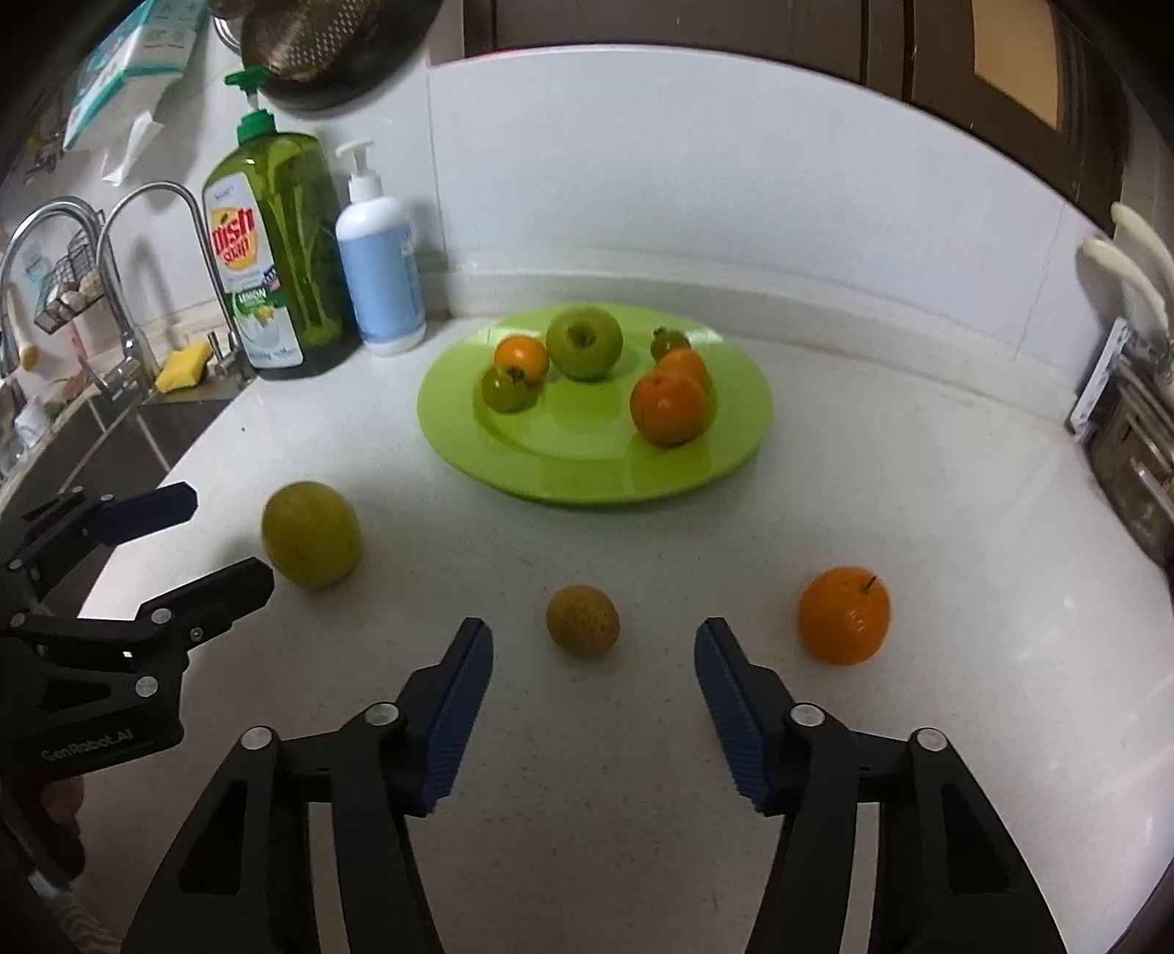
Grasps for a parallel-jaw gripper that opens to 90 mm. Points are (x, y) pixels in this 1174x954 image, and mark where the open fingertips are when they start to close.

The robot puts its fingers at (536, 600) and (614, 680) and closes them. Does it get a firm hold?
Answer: Yes

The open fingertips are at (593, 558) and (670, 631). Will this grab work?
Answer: No

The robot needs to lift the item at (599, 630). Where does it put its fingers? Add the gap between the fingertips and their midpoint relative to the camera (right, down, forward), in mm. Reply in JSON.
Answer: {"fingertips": [[522, 633], [646, 628]], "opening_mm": 49, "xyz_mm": [-3, 50, 175]}

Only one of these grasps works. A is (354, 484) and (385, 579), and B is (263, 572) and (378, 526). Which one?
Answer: B

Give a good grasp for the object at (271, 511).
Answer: [[246, 580], [395, 505]]

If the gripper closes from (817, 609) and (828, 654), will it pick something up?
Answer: No

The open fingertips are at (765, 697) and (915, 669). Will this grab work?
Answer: No

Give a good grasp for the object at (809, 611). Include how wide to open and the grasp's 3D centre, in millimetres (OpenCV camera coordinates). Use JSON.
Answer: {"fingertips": [[783, 583], [883, 677]], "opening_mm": 63, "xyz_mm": [102, 52, 167]}

